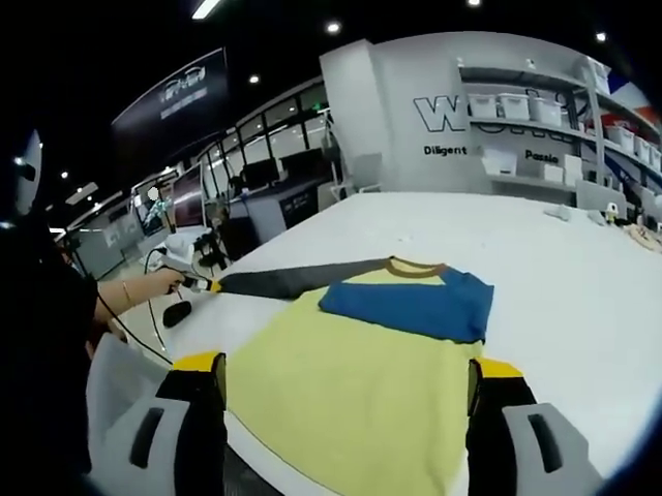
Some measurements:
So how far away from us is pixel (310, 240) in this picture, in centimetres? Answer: 71
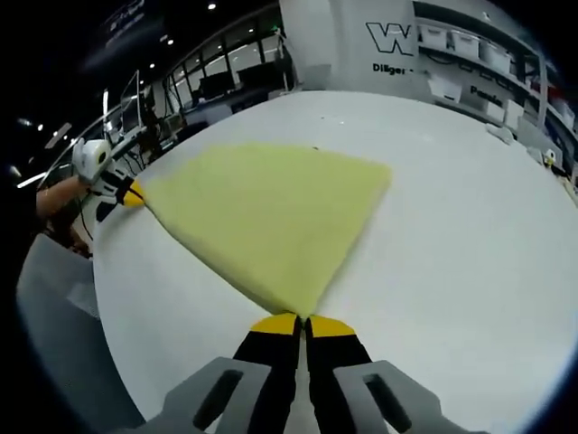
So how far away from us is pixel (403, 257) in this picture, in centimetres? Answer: 14
